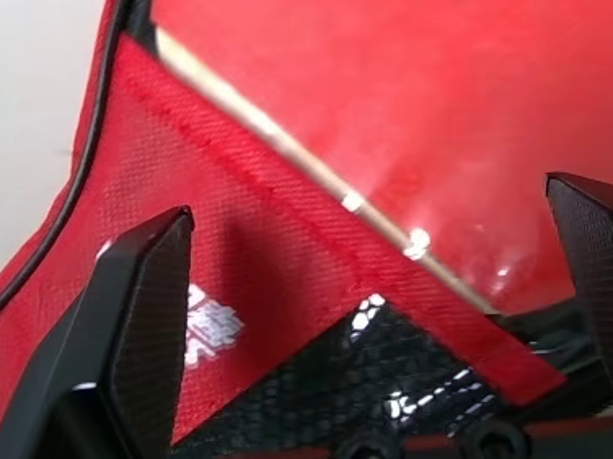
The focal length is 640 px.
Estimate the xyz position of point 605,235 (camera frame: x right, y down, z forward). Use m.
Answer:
(0.048, 0.001, 0.100)

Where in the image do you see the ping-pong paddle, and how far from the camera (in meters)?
[511, 12], 0.158 meters

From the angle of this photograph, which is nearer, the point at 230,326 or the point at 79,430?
the point at 79,430

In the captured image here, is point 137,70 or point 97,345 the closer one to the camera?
point 97,345

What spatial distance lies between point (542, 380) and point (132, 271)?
102mm

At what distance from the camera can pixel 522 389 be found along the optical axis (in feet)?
0.511

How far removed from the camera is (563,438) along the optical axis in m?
0.066

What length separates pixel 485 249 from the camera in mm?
162

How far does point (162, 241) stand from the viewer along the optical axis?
114 mm

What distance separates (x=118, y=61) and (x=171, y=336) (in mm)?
91

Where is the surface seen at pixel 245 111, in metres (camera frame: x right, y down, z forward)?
(-0.016, -0.031, 0.170)

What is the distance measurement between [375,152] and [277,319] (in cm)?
5.0

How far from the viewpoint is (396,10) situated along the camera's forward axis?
16.4 cm

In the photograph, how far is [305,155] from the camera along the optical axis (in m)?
0.168

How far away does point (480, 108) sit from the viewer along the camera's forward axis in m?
0.160

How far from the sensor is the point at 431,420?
16.1 cm

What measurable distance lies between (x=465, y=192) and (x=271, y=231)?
5.1 centimetres
